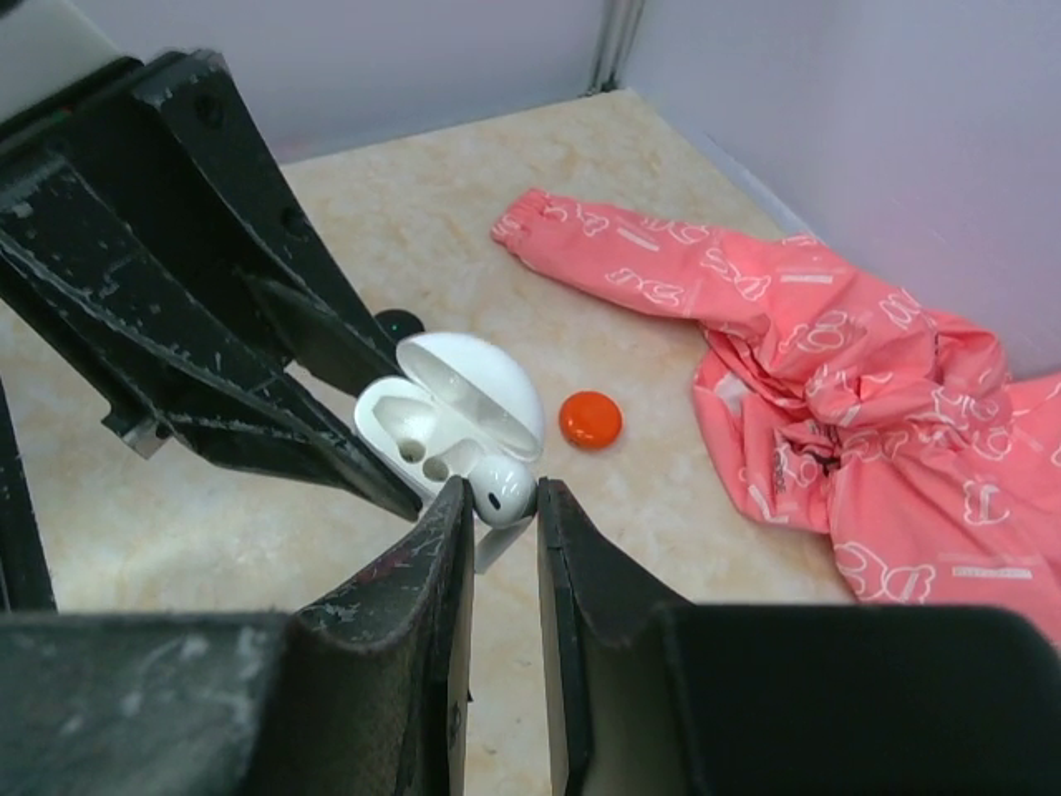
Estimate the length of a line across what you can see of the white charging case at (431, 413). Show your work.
Physical span ≈ 4.6 cm
Opposite edges: (362, 437), (530, 380)
Apparent span = sqrt((530 - 362)^2 + (437 - 380)^2) = 177 px
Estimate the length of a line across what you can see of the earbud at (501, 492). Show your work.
Physical span ≈ 1.5 cm
Opposite edges: (501, 455), (501, 526)
Apparent span = 526 - 455 = 71 px
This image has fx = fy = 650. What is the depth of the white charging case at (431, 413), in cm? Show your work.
Depth = focal length * physical span / apparent span = 650 * 4.6 / 177 = 16.9 cm
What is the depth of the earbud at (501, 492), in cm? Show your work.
Depth = focal length * physical span / apparent span = 650 * 1.5 / 71 = 13.7 cm
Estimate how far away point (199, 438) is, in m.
0.198
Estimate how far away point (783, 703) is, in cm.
3.1
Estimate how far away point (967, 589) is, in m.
0.405
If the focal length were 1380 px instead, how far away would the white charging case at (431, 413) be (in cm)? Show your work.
Depth = focal length * physical span / apparent span = 1380 * 4.6 / 177 = 35.9 cm
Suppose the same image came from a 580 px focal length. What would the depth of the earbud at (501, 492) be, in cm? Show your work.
Depth = focal length * physical span / apparent span = 580 * 1.5 / 71 = 12.3 cm
